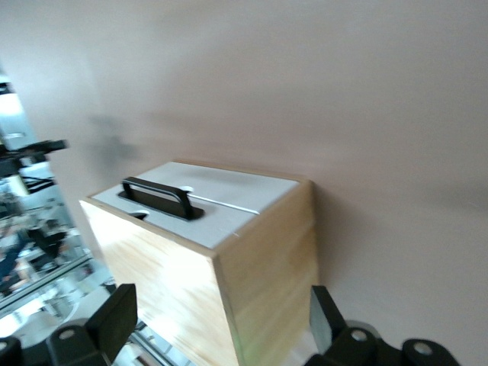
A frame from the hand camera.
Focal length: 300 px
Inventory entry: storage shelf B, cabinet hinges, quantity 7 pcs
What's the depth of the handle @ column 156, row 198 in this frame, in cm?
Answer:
Roughly 44.3 centimetres.
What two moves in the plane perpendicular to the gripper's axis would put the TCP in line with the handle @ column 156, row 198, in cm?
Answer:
Translate 12.1 centimetres to the left and 0.6 centimetres up.
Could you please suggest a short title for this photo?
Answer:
Wooden box with black handle
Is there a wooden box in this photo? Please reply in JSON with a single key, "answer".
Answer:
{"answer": "yes"}
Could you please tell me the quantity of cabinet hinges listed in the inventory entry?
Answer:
7 pcs
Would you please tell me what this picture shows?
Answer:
A light wooden box with a white top and a black handle stands against a plain wall, with black gripper fingers at the bottom and a cluttered, blurry area to the left.
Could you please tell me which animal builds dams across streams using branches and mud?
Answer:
The beaver
